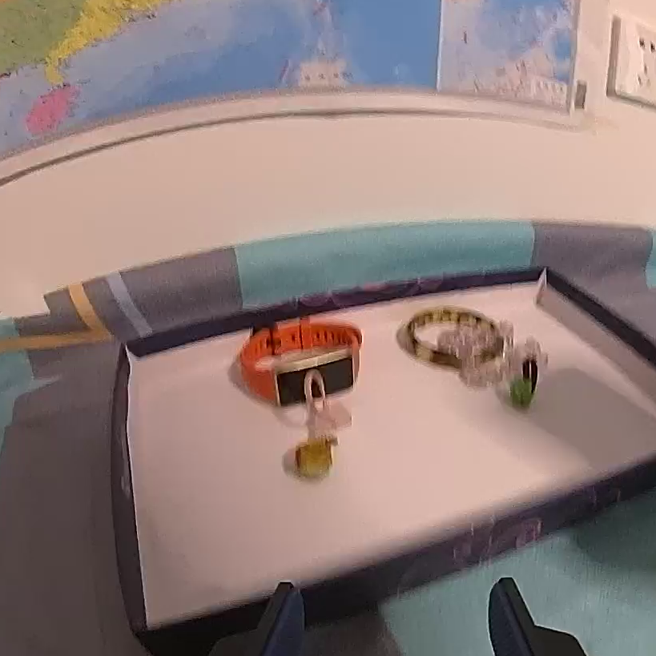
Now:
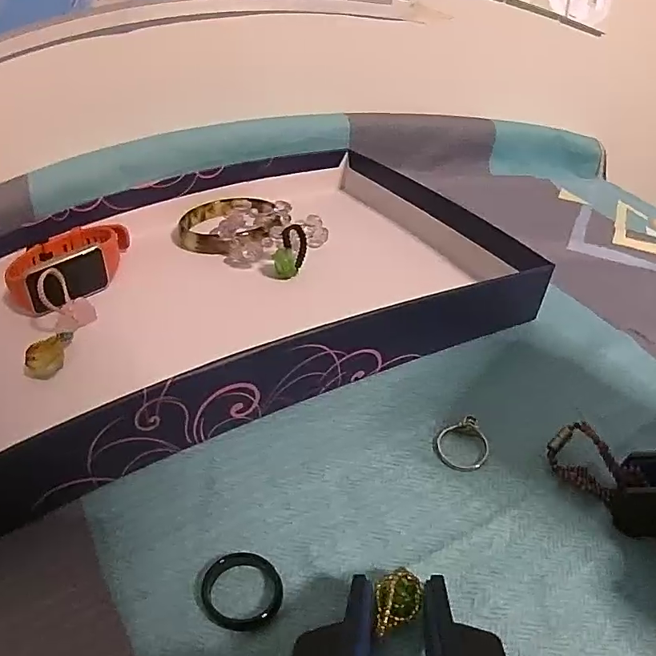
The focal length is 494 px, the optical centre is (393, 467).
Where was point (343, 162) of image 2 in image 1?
[541, 278]
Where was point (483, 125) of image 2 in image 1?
[642, 236]
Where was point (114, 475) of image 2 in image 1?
[414, 589]
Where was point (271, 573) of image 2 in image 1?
out of view
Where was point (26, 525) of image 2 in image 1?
[323, 626]
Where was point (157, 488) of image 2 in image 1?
[453, 603]
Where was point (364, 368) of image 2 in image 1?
[607, 503]
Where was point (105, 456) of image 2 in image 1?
[417, 575]
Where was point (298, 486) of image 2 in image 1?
[569, 608]
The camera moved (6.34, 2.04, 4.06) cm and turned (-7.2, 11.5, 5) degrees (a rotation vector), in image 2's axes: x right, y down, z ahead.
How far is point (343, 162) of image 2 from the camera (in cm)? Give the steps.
Same point in image 1: (541, 278)
Lens distortion: too large to triangulate
Estimated depth ≈ 29.0 cm
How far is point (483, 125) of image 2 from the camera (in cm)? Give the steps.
Same point in image 1: (642, 236)
Lens distortion: too large to triangulate
Estimated depth ≈ 40.1 cm
